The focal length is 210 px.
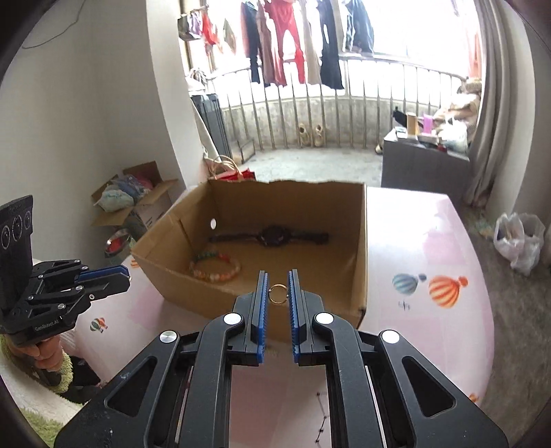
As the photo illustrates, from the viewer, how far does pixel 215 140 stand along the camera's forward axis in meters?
1.64

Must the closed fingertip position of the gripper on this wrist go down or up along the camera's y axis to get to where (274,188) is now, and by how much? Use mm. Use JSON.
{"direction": "up", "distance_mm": 105}

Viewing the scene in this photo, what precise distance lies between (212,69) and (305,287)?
2794 millimetres

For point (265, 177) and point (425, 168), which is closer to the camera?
point (425, 168)

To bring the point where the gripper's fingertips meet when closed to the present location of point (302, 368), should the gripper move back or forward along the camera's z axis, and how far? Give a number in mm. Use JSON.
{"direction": "forward", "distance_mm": 86}

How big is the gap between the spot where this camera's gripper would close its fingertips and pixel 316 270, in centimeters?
22.0

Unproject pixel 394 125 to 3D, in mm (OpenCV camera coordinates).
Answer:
(1265, -1157, 1957)

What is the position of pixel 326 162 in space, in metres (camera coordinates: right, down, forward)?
(0.440, -0.653, 2.015)

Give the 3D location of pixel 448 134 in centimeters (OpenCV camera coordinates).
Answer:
(108.2, -60.7, 97.5)

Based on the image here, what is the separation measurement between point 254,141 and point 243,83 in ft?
2.52

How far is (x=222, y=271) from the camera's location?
36.0 centimetres

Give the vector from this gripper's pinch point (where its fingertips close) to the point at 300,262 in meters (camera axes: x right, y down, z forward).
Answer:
(0.029, 0.023, 0.229)

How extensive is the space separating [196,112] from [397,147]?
1.37 m

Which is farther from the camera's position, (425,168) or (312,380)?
(425,168)

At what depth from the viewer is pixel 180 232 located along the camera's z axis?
13.68 inches

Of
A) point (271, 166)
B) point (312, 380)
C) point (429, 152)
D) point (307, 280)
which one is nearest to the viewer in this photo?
point (312, 380)

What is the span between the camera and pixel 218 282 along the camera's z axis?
0.34 m

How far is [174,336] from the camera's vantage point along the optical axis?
0.237 ft

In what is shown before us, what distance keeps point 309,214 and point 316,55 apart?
1707 mm

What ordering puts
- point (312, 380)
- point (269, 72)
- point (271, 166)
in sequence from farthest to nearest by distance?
point (271, 166) → point (269, 72) → point (312, 380)

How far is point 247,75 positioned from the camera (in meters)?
1.99

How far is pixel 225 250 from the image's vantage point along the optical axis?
1.325ft

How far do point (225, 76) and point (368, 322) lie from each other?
9.049ft

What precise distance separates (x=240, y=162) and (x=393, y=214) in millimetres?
2022

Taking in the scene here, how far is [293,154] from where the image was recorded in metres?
2.29

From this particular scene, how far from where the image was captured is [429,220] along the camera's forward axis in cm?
39.9

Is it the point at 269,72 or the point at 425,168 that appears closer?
the point at 425,168
